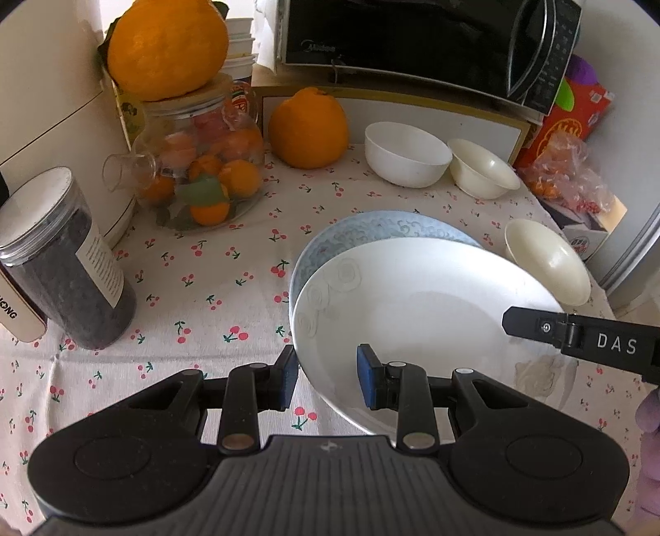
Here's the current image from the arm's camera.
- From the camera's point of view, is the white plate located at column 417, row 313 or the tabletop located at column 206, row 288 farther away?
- The tabletop
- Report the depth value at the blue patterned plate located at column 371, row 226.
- About 251mm
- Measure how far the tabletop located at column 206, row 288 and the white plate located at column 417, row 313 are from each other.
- About 160mm
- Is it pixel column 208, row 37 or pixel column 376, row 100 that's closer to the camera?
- Pixel column 208, row 37
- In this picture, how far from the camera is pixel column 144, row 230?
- About 264mm
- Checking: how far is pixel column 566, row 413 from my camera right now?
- About 192mm
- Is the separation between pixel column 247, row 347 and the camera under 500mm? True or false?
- True
